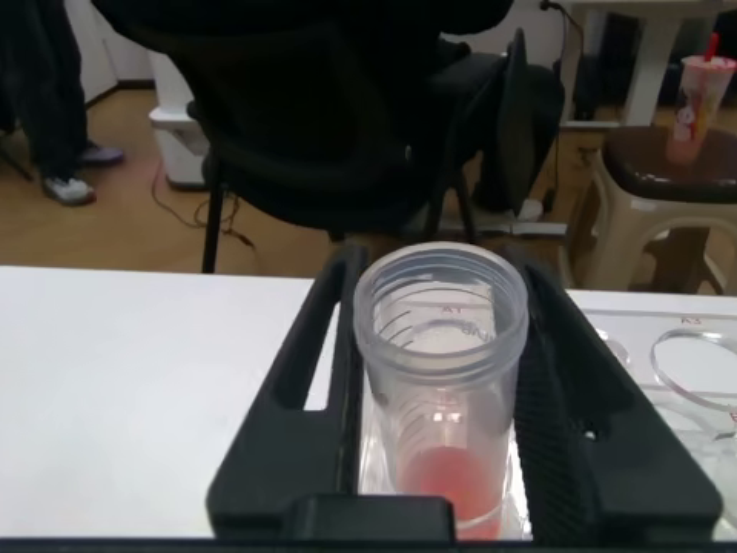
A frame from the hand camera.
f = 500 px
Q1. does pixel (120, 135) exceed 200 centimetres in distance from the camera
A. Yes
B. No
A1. A

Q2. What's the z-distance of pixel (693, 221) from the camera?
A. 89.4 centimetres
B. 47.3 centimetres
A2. A

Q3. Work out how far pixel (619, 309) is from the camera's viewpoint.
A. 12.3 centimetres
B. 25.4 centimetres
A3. B

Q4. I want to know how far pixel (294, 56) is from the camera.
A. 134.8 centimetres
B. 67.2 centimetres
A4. B

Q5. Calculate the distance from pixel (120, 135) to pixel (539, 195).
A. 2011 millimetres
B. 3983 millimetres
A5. A

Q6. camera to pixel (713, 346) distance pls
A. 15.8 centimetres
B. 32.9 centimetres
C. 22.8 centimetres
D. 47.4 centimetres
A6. C

